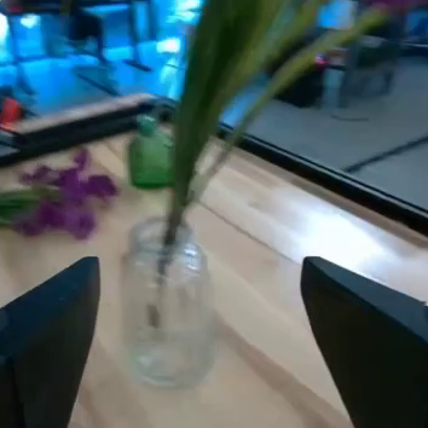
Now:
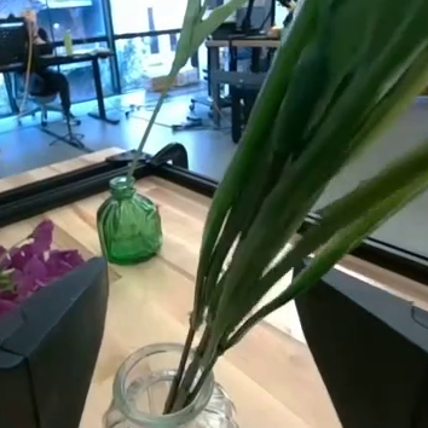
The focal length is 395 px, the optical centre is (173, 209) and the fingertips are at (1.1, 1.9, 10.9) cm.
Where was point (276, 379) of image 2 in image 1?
[255, 275]
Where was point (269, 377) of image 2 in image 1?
[250, 275]
